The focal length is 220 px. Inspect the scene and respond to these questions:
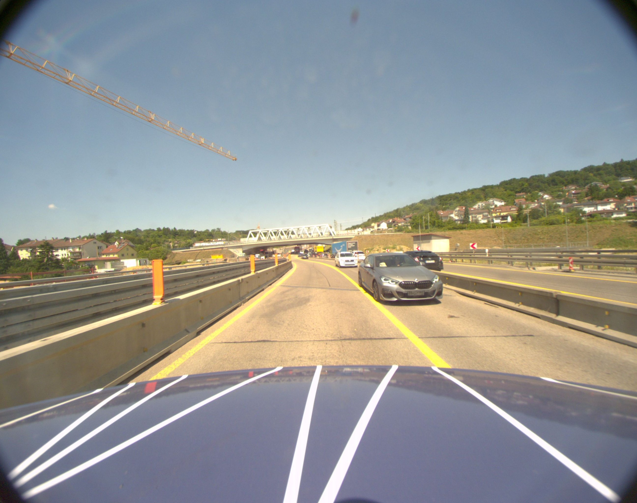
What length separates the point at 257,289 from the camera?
348 inches

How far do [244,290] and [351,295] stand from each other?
3.86 m

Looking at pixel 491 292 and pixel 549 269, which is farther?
pixel 549 269

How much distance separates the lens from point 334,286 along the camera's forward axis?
10774 mm

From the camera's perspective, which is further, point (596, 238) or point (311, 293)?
point (596, 238)

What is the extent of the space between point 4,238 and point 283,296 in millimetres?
123053

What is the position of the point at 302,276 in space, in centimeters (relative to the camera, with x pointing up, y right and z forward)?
(-155, -120, 1553)

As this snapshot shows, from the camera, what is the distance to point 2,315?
8.69ft

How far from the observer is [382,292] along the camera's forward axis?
274 inches

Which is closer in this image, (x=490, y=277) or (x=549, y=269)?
(x=490, y=277)

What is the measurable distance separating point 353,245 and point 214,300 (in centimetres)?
4334

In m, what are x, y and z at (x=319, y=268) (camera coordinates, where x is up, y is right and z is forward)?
(-1.46, 0.01, 22.02)

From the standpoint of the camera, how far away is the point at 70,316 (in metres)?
3.34

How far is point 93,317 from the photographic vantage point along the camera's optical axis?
12.0 feet

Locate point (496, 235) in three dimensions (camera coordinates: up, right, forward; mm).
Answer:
(6469, 62202, 78690)

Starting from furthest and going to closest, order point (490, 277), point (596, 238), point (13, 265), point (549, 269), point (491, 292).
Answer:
1. point (13, 265)
2. point (596, 238)
3. point (549, 269)
4. point (490, 277)
5. point (491, 292)

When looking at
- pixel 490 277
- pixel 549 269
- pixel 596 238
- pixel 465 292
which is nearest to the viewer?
pixel 465 292

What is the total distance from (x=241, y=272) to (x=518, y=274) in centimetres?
1498

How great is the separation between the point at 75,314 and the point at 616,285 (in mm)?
15894

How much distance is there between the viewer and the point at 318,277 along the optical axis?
1409 centimetres

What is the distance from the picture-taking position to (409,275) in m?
7.12

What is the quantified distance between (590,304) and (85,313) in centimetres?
1142

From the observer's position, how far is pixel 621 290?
7706 mm
